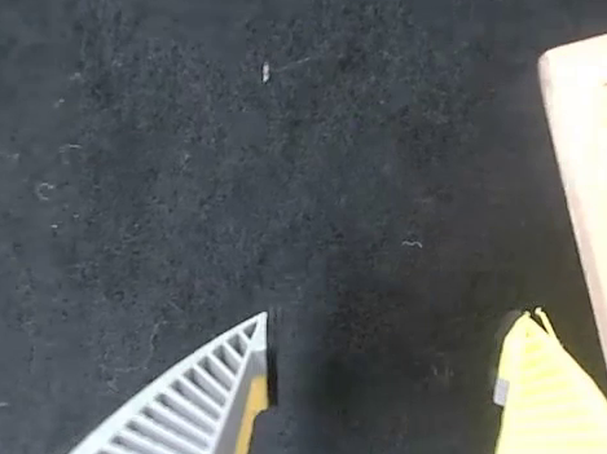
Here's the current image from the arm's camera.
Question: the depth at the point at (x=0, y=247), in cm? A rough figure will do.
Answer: About 15 centimetres.

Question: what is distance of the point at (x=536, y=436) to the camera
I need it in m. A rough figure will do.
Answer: It's roughly 0.09 metres from the lens.

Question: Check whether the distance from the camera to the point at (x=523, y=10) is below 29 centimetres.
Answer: Yes.

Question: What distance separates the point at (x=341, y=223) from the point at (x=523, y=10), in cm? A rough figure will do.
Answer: Close to 6 centimetres.

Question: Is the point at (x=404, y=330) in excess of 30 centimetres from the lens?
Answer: No.

